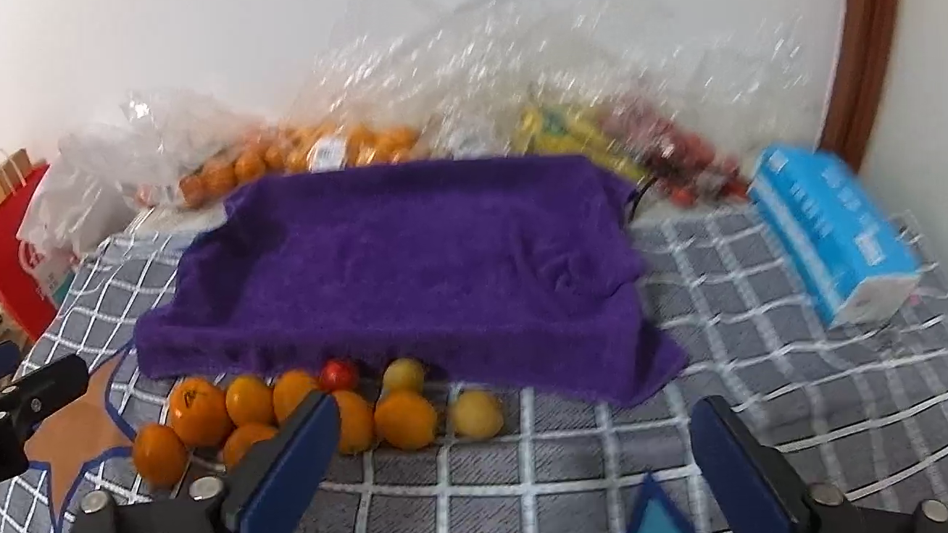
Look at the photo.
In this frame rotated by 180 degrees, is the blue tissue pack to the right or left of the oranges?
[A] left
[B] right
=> [A]
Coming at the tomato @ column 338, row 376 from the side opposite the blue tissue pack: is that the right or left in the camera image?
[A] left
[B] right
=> [A]
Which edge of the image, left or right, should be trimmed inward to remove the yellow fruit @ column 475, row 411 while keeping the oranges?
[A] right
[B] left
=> [A]
